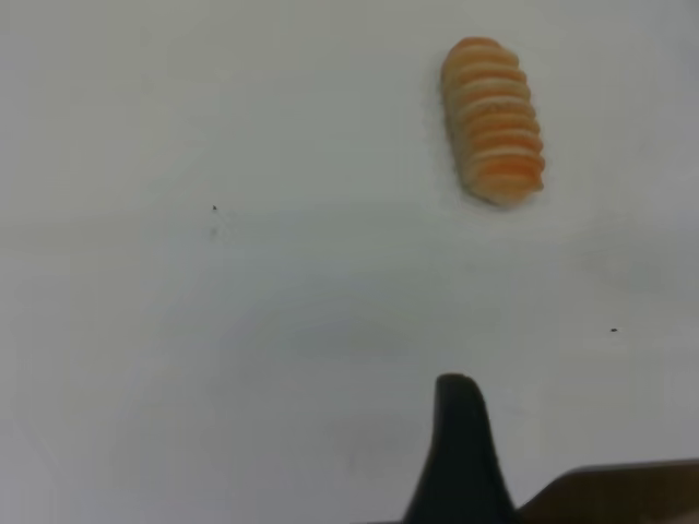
Operator: Tell me which of the surface at <99, 496> and the surface at <564, 33> sits nearer to the lens.
[A] the surface at <564, 33>
[B] the surface at <99, 496>
Robot: B
Operator: Would you say the surface at <161, 447> lies more than 1000 mm from where the camera is?
[A] No
[B] Yes
Robot: A
Operator: How far apart are the surface at <528, 238> and the surface at <564, 33> in real space, point to point?
[A] 136 mm
[B] 206 mm
Robot: B
Operator: Is the surface at <461, 152> at less than 600 mm from the camera?
[A] No
[B] Yes
Robot: B
Operator: How far off is the surface at <528, 238> from whoever took this picture?
[A] 488 mm
[B] 700 mm
[C] 1005 mm
Robot: A
Operator: Guess how far the surface at <400, 330> is from the lens.
[A] 956 mm
[B] 455 mm
Robot: B
Operator: Estimate the distance between the camera and the surface at <13, 310>.
[A] 254 mm
[B] 461 mm
[C] 1519 mm
[D] 837 mm
Robot: B
Operator: Tell me how far it is between the surface at <161, 447> and the surface at <400, 330>.
[A] 435 mm
[B] 170 mm
[C] 272 mm
Robot: B
